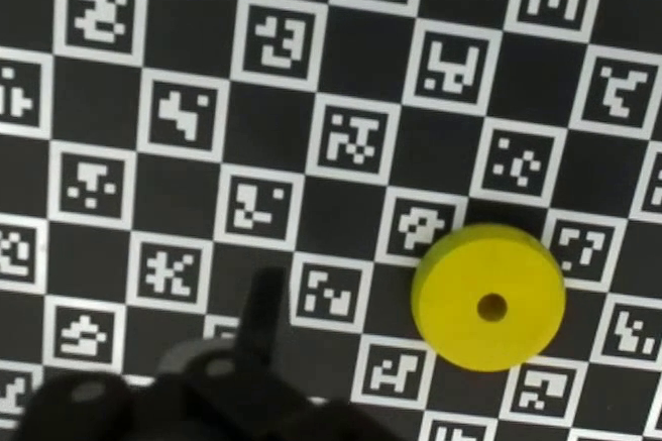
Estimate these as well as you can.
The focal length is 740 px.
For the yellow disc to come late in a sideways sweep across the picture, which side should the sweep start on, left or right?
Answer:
Left
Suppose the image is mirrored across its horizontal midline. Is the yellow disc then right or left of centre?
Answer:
Right
